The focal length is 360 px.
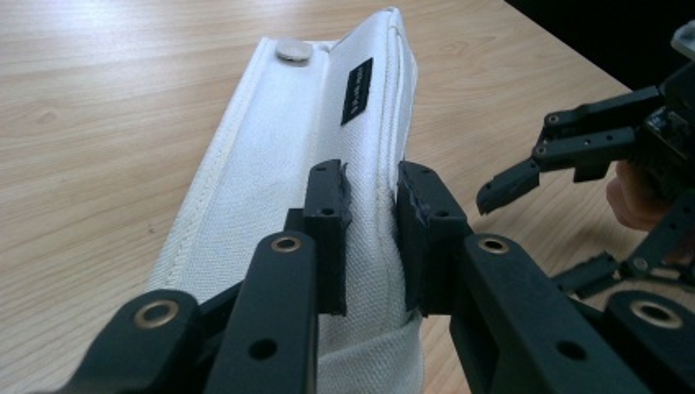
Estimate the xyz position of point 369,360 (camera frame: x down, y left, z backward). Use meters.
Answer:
(0.042, -0.006, -0.092)

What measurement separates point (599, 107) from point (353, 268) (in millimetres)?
186

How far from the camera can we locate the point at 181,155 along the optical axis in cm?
20.2

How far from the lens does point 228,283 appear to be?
15.9 centimetres

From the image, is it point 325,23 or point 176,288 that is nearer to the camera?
point 176,288

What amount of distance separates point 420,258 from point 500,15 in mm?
567

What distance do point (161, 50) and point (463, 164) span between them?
0.777 feet

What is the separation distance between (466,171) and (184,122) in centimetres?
20.1

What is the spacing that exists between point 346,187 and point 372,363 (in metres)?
0.052

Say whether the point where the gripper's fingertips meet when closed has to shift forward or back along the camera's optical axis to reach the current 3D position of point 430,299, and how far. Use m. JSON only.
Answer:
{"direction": "back", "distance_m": 0.025}

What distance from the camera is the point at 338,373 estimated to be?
0.094m

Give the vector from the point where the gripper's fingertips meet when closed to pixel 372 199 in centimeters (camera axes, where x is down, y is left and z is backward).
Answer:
(-0.1, 0.2, 0.1)

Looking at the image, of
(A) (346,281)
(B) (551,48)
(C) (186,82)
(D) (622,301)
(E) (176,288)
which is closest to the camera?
(D) (622,301)

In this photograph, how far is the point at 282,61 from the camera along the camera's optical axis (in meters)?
0.256

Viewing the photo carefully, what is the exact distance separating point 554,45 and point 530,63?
0.381ft

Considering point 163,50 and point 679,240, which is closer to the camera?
point 679,240

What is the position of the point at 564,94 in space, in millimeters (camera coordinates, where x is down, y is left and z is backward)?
(-123, -260, -423)

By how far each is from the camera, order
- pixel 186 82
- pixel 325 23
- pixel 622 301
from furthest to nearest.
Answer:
pixel 325 23 → pixel 186 82 → pixel 622 301

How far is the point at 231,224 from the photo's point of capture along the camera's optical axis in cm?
17.7

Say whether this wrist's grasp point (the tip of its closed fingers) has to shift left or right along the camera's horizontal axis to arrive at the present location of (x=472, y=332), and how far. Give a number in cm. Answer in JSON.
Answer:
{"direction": "right", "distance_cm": 1.7}

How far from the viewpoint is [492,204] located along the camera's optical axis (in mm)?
216

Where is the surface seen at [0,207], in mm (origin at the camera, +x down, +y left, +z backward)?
(5, 153, -157)

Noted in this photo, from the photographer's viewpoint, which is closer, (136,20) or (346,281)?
(346,281)

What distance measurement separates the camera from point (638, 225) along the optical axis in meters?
0.223

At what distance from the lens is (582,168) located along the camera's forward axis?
0.218 metres

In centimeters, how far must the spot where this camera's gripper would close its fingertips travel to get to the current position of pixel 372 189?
0.5

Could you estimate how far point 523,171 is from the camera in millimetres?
205
